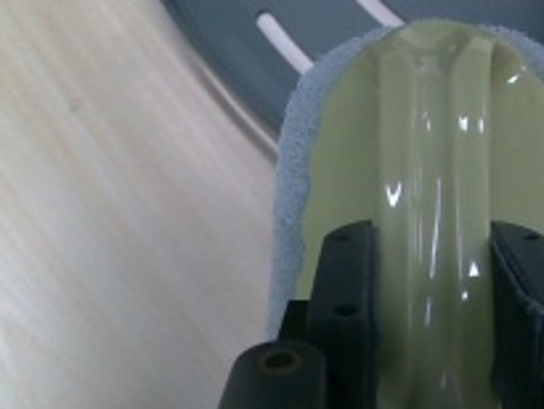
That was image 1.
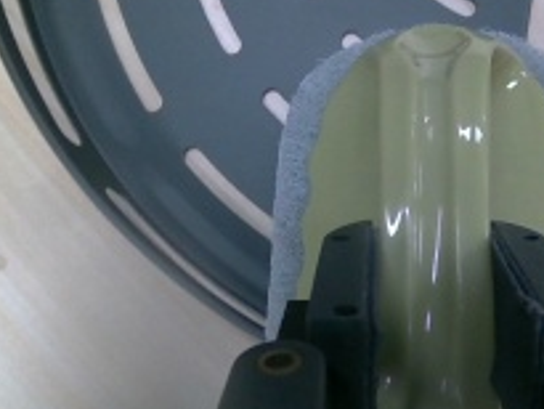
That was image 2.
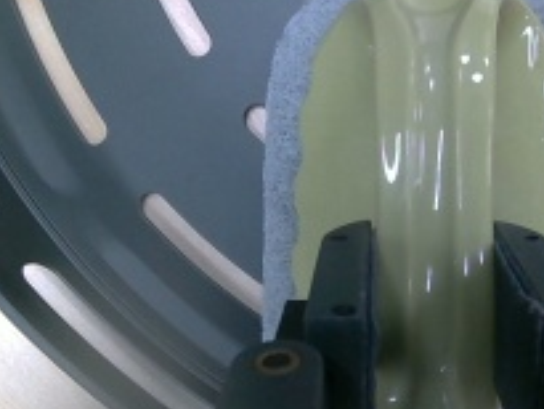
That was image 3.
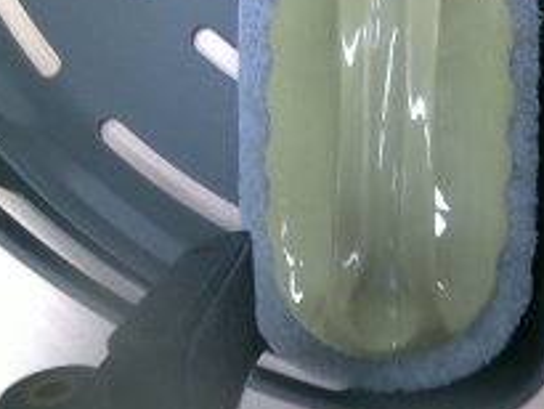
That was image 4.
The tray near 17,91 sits 0.20 meters from the camera.
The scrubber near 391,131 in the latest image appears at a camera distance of 0.13 meters.
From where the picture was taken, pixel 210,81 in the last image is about 0.18 meters away.
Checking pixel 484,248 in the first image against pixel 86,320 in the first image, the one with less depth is pixel 484,248 in the first image.
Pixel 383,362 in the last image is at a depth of 0.15 meters.
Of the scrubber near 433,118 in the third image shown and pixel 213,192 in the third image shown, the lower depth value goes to the scrubber near 433,118 in the third image shown.
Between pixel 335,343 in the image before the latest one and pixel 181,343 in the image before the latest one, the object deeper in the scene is pixel 181,343 in the image before the latest one.
